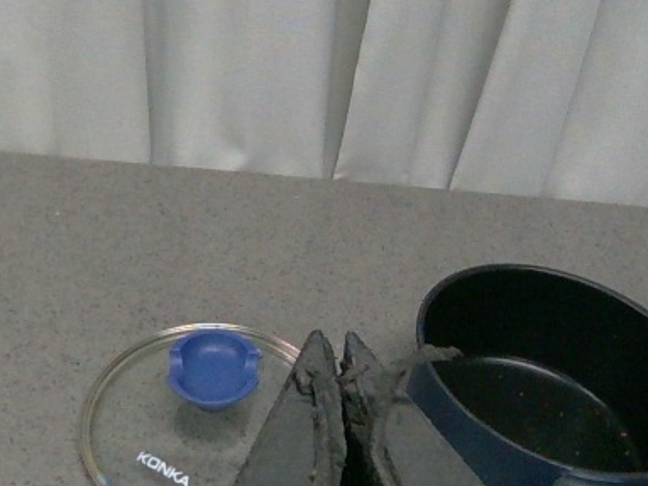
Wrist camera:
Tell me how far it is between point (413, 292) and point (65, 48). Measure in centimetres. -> 40.5 cm
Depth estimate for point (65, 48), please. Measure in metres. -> 0.636 m
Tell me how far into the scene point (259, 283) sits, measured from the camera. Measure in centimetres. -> 56.7 cm
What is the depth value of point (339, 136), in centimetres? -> 71.1 cm
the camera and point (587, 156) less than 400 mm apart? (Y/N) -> N
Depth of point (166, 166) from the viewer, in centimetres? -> 71.2 cm
